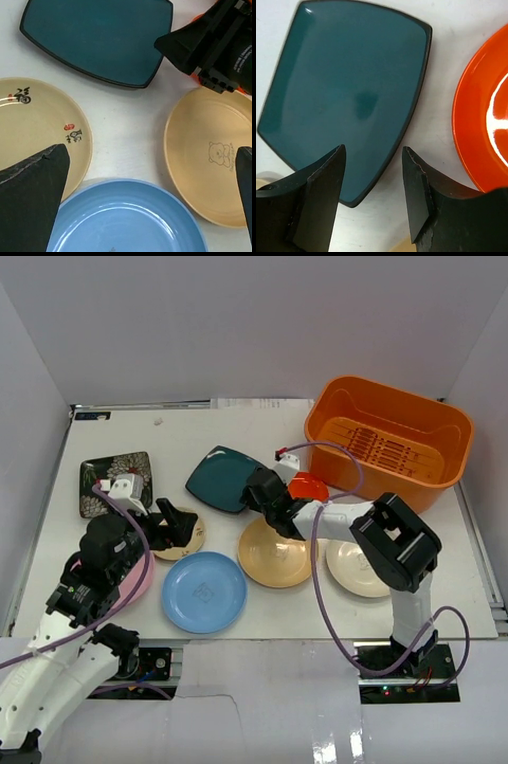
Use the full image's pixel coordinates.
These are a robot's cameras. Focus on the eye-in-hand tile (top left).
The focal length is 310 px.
Operator: If I wanted my jaws lined up with the blue plate at <120, 248>, how far would I slide sideways?
[A] left: 1.5 in [B] right: 1.5 in
Robot: A
Operator: Is the yellow-orange at <219, 154> on the left or right of the gripper as seen in the photo?
[A] left [B] right
Robot: B
Operator: How far forward until the jaws are level with the yellow-orange at <219, 154>?
[A] 1.7 in [B] 11.3 in [C] 3.2 in [D] 6.0 in
Robot: D
